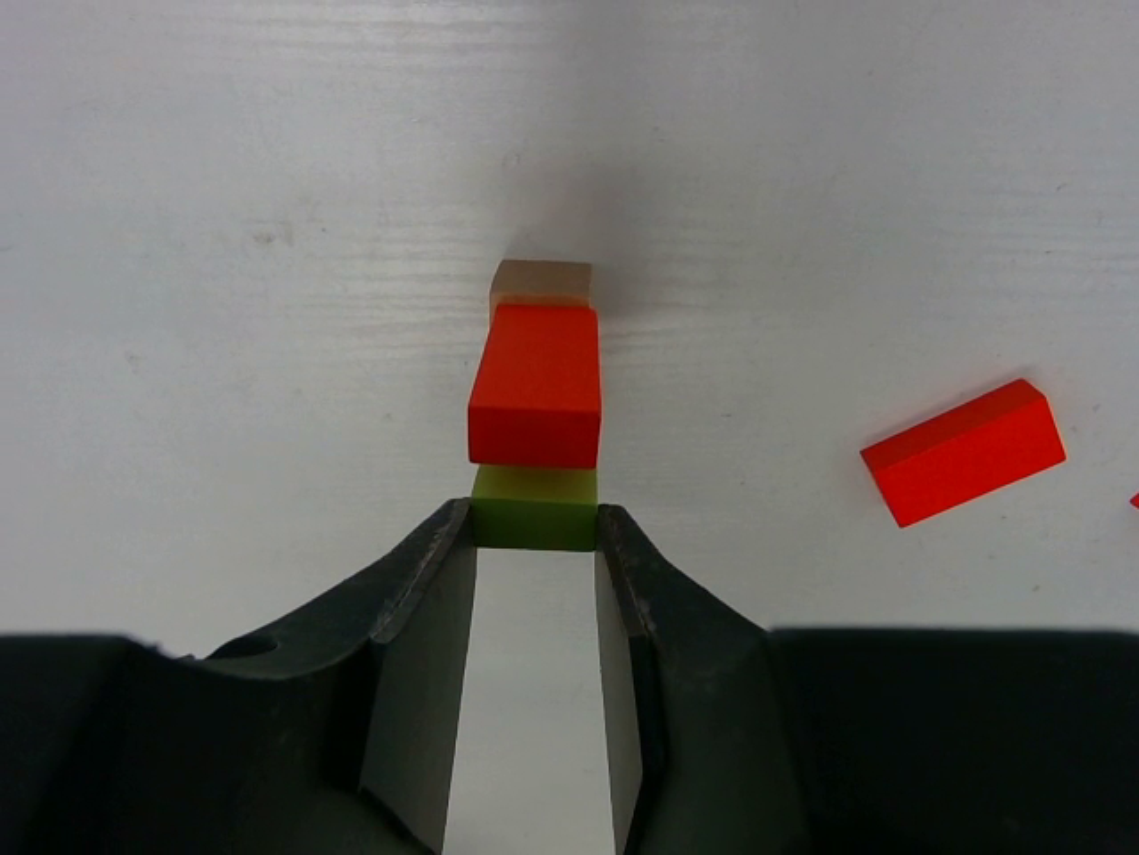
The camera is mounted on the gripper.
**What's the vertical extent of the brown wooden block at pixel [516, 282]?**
It's 2.5 cm tall.

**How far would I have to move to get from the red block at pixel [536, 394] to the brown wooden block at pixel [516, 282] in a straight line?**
My estimate is 5.4 cm.

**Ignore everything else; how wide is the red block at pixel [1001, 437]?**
I'd say 2.7 cm.

